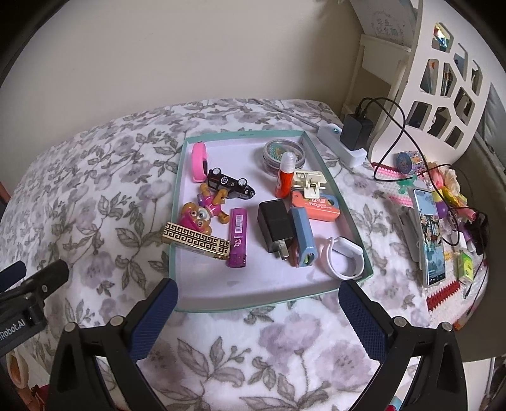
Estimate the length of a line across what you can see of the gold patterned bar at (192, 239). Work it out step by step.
Actual size: about 7.9 cm
Endpoints: (163, 230), (229, 251)
Size in pixels = sqrt((229 - 163)^2 + (251 - 230)^2) = 69 px
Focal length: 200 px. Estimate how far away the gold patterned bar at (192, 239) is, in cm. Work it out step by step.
Distance = focal length * actual size / size in pixels = 200 * 7.9 / 69 = 22.9 cm
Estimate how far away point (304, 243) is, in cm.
20.3
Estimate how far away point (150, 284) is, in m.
0.211
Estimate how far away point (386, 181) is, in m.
0.339
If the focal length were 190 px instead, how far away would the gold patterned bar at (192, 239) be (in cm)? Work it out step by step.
Distance = focal length * actual size / size in pixels = 190 * 7.9 / 69 = 21.8 cm
